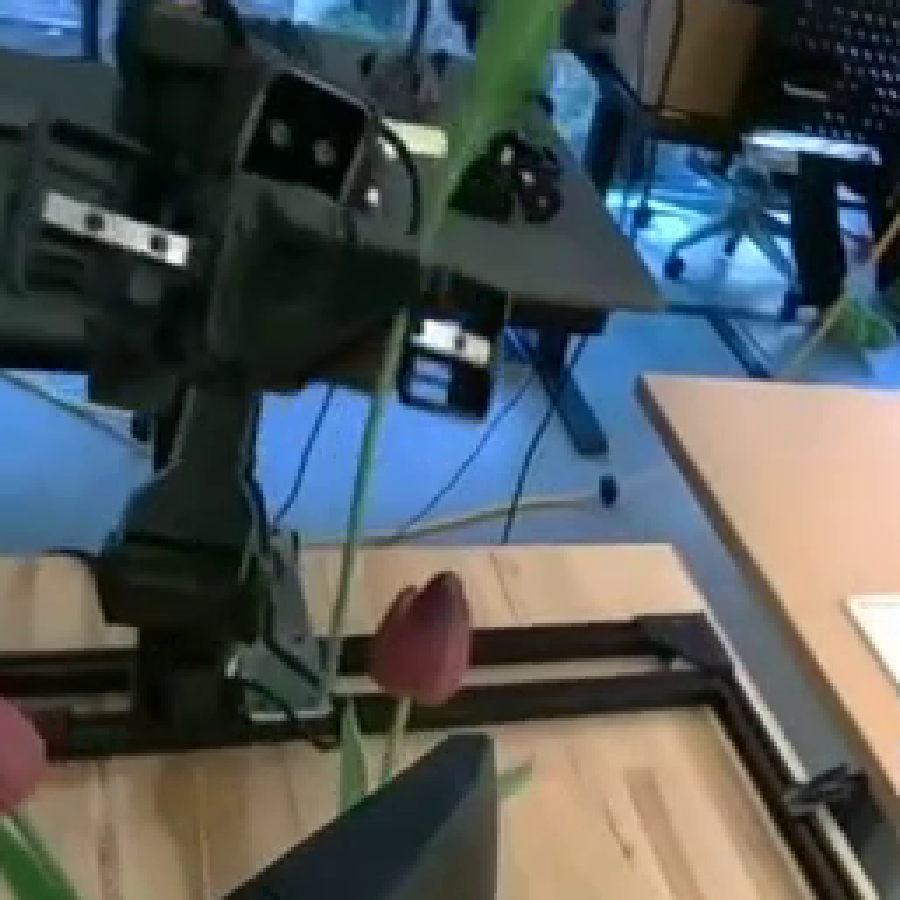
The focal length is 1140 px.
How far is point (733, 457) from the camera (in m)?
1.153
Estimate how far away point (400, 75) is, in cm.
124.2
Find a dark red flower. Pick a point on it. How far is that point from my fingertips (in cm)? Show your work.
Where the fingertips would meet: at (719, 779), depth ≈ 10.9 cm
Dark red flower: at (421, 642), depth ≈ 39.7 cm
Ahead = object depth - fingertip depth = 39.7 - 10.9 = 28.8 cm
Right of the fingertips ≈ -7.6 cm
Down from the fingertips ≈ 0.1 cm
Distance = √(ahead² + right² + down²) = √(28.8² + (-7.6)² + 0.1²) = 29.8 cm
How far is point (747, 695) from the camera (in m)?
0.839
